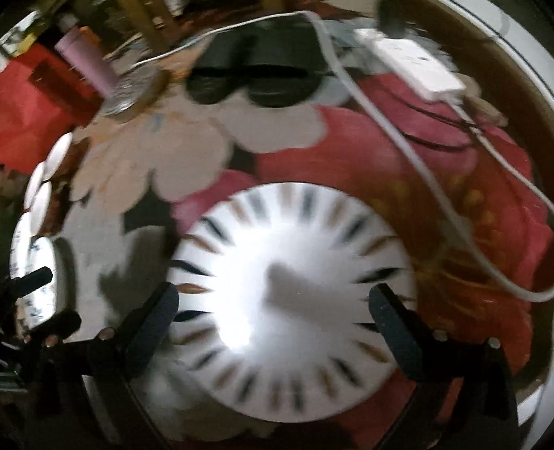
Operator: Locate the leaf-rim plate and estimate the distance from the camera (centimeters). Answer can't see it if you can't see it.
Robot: (292, 244), 19.1 centimetres
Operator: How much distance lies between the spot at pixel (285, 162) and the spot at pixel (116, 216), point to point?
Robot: 23.2 centimetres
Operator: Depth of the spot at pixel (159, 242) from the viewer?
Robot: 22.8 centimetres
